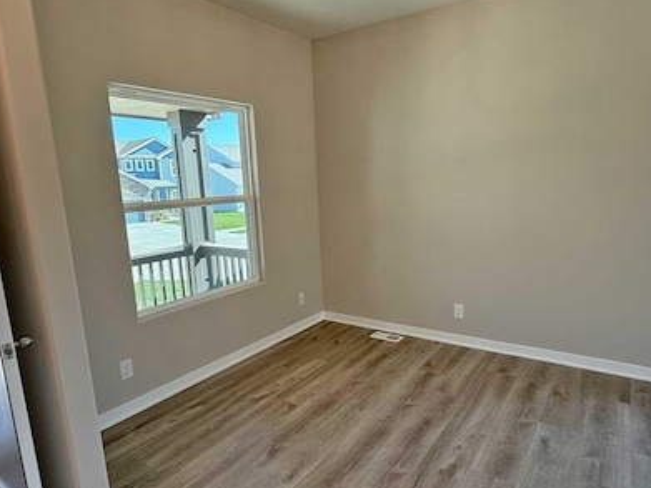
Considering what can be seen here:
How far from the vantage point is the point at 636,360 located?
2.85 metres

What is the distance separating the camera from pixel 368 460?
220 centimetres

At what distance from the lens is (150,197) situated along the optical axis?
9.75 ft

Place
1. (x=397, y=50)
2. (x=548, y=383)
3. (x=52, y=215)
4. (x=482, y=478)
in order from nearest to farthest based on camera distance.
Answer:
(x=52, y=215), (x=482, y=478), (x=548, y=383), (x=397, y=50)

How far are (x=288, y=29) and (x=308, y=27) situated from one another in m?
0.18

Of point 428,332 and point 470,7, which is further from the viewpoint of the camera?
point 428,332

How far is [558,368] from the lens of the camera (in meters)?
3.06

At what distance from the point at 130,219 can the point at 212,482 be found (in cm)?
169

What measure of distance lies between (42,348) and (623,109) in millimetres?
3442

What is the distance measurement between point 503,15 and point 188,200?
2.65 metres

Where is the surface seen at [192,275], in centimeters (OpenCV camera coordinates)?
(-104, 26, 340)

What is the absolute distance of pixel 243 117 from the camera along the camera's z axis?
354 cm

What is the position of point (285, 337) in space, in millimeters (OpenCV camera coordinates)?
(-361, 881, 3965)

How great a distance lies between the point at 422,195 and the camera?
365cm

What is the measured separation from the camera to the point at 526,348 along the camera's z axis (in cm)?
328

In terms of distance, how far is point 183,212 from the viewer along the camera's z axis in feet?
10.6

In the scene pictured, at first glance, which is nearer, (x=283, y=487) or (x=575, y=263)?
(x=283, y=487)

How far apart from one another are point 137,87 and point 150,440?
84.0 inches

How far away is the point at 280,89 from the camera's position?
377cm

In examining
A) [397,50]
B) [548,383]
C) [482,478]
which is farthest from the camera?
[397,50]

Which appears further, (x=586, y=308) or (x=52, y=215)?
(x=586, y=308)

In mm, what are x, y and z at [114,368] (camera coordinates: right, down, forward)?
(-1316, 790, 2708)

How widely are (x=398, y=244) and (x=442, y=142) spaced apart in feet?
3.14
